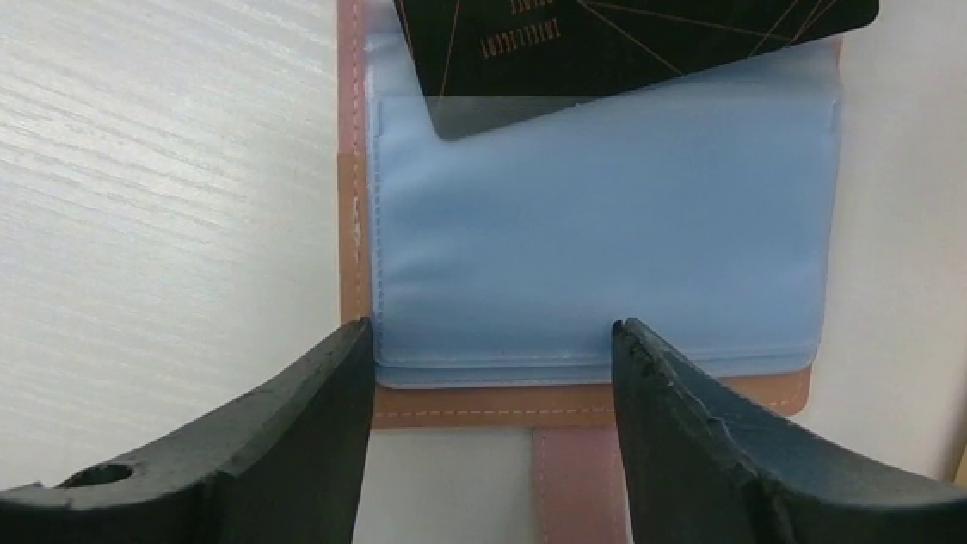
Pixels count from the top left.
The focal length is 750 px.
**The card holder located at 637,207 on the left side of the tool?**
No

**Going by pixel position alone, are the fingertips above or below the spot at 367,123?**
Below

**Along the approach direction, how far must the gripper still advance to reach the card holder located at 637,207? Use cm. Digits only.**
1.9

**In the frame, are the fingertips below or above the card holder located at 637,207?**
Below

